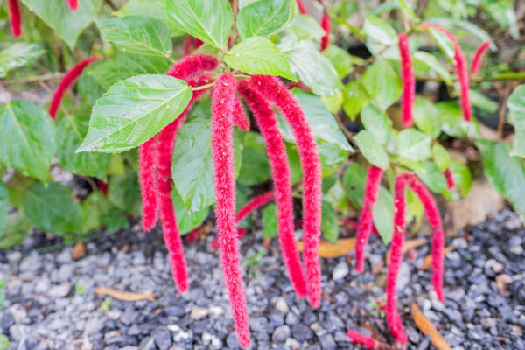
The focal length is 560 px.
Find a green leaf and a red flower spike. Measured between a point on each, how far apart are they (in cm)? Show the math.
Green leaf: pixel (135, 112), depth ≈ 56.6 cm
Red flower spike: pixel (227, 199), depth ≈ 54.1 cm
Offset in the image plane ≈ 12.9 cm
Depth offset = 56.6 − 54.1 = 2.5 cm
Total distance = √(offset in the image plane² + depth offset²) = √(12.9² + 2.5²) = 13.1 cm
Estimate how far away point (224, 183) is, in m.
0.543
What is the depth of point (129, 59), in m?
0.791
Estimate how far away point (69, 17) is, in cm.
83.8
